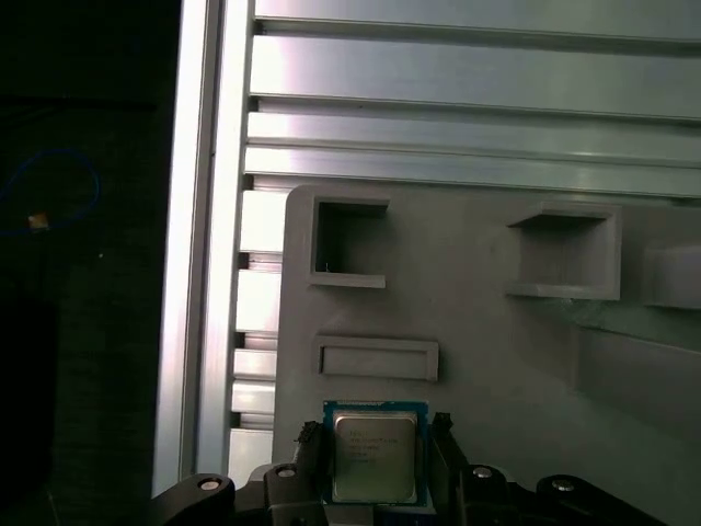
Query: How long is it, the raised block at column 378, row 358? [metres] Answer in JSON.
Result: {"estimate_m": 0.057}
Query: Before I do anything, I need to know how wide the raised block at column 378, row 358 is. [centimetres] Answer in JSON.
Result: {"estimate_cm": 1.9}
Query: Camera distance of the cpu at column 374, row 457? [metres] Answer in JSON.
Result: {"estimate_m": 0.140}
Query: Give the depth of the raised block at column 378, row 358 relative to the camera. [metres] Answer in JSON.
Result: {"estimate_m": 0.202}
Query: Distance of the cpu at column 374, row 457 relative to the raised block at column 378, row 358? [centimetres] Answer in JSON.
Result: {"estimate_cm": 6.5}
